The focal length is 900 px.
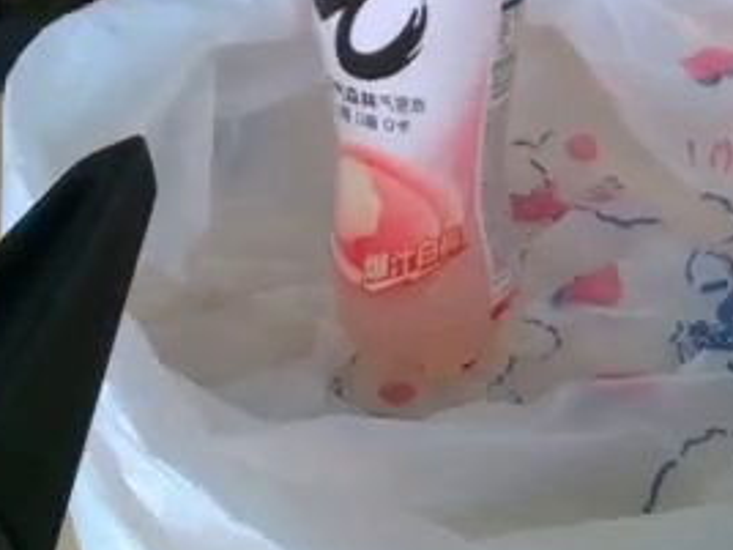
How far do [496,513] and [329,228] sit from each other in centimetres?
12.9

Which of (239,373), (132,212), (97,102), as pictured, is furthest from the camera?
(239,373)

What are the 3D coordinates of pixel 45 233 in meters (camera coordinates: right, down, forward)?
(-0.035, -0.005, 0.101)

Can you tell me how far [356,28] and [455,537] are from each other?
0.14m

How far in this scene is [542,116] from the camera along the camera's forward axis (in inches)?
15.69

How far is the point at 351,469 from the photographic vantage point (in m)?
0.24

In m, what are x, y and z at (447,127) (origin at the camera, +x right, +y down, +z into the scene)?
(0.025, -0.045, 0.266)

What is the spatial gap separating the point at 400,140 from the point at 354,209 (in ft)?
0.11

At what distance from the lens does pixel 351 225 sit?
0.30m

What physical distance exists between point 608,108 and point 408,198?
15.4 centimetres

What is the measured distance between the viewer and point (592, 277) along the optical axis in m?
0.36

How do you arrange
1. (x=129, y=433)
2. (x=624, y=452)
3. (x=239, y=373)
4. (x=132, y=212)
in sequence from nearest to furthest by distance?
(x=132, y=212), (x=129, y=433), (x=624, y=452), (x=239, y=373)

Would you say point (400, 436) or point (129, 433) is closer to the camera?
point (129, 433)

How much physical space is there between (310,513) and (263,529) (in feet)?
0.06

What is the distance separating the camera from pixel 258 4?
264mm

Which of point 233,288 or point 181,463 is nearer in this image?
point 181,463

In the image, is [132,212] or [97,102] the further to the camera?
[97,102]

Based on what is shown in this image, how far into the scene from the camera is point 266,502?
0.620 feet

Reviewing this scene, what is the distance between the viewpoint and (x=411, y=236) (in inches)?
11.31

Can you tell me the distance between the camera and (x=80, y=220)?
0.340ft

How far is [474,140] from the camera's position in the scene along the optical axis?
0.27 m

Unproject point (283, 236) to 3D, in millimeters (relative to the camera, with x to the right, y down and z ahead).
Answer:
(-29, -14, 325)

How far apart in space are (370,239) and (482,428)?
0.07 m
